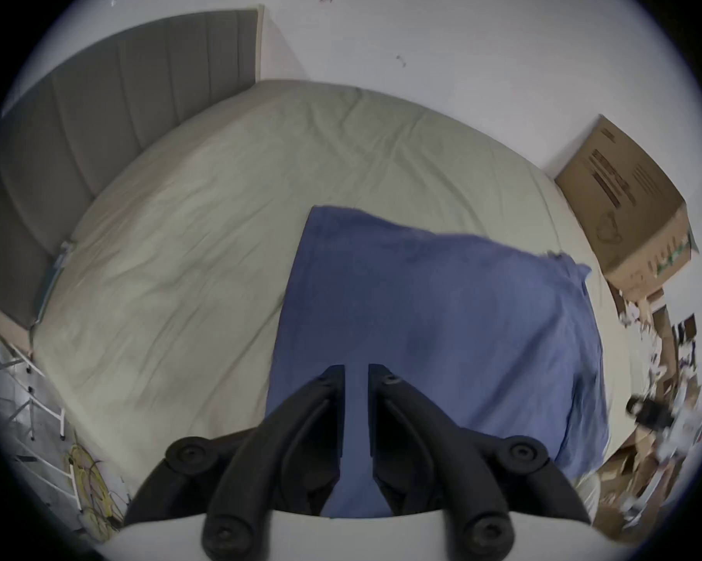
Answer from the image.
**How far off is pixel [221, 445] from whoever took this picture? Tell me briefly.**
Pixel [221, 445] lies at roughly 50 millimeters from the camera.

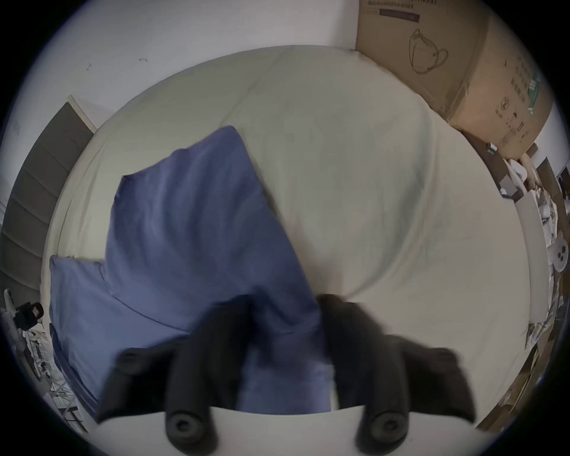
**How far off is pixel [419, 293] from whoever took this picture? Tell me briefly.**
Pixel [419, 293] lies at roughly 94 millimeters from the camera.

